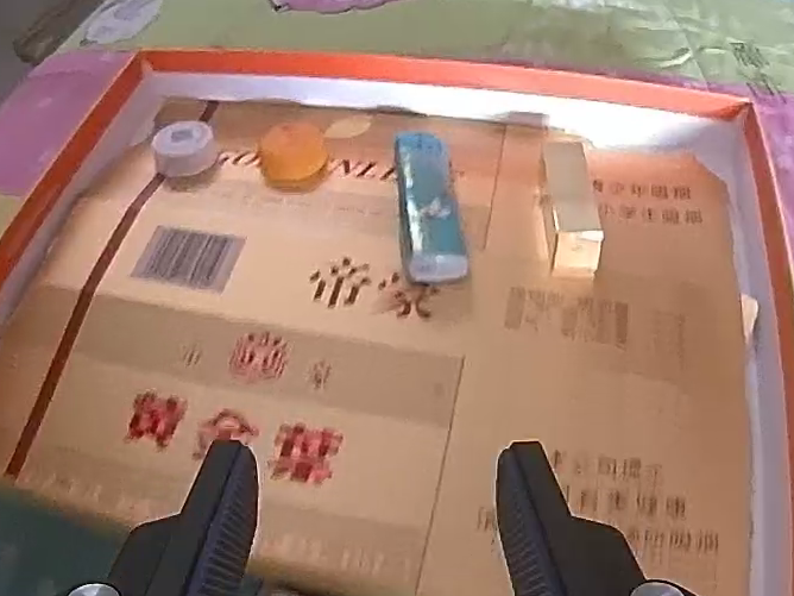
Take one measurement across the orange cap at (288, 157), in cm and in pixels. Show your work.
Real size ≈ 3.2 cm
Edge pixels: (256, 162), (329, 152)
Apparent size = √((329 − 256)² + (162 − 152)²) = 74 px
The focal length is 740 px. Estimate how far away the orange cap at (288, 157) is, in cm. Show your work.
Distance from the camera = focal length × real size / apparent size = 740 × 3.2 / 74 = 32.0 cm
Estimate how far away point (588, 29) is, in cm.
39.3
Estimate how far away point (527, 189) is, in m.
0.305
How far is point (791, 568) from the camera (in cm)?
17.6
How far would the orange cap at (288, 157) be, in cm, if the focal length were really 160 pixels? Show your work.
Distance from the camera = focal length × real size / apparent size = 160 × 3.2 / 74 = 6.9 cm
